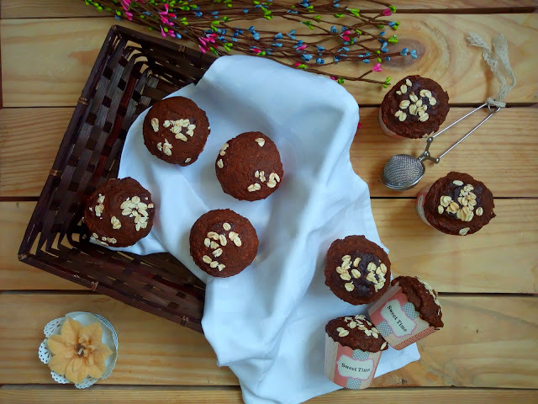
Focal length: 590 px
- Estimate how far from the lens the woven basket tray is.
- Roughly 22 in.
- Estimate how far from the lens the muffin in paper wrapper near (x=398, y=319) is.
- Roughly 20 in.
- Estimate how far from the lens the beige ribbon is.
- Roughly 23 in.
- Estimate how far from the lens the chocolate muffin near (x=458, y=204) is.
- Roughly 21 in.
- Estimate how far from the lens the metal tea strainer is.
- Roughly 22 in.
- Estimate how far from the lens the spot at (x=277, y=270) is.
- Roughly 21 in.
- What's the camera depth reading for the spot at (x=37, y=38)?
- Roughly 24 in.
